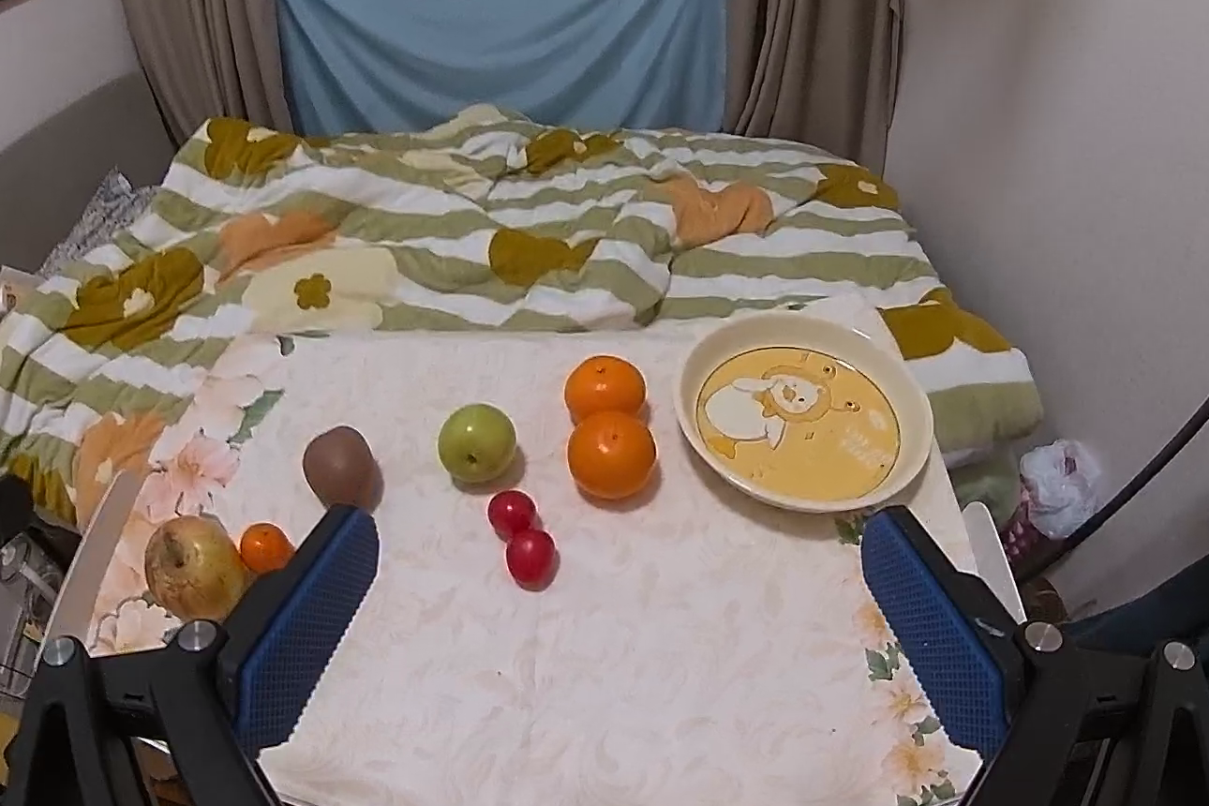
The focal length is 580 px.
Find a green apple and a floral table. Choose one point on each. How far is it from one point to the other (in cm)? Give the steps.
Green apple: pixel (477, 443), depth: about 36.7 cm
Floral table: pixel (616, 723), depth: about 26.7 cm
Difference in the image plane: about 16.8 cm
Depth difference = 36.7 - 26.7 = 10.0 cm
Straight-line distance = sqrt(difference in the image plane^2 + depth difference^2) = sqrt(16.8^2 + 10.0^2) = 19.6 cm
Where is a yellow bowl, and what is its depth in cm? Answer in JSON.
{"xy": [803, 425], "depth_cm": 42.4}
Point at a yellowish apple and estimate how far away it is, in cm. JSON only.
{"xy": [194, 568], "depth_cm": 26.6}
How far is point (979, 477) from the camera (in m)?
0.642
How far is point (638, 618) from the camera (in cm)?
31.8
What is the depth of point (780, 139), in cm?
147.7
